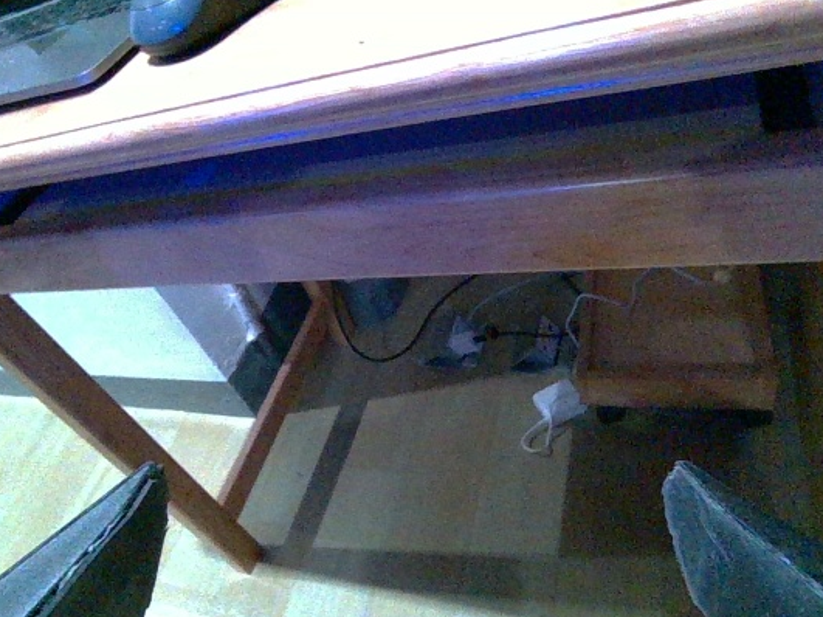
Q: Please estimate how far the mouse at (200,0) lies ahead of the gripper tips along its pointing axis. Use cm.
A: 27.1 centimetres.
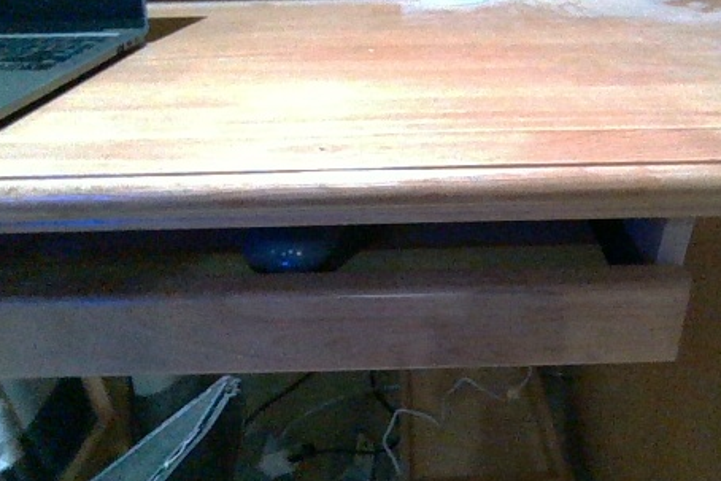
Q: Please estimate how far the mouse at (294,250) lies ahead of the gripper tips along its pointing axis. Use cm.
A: 18.7 centimetres.
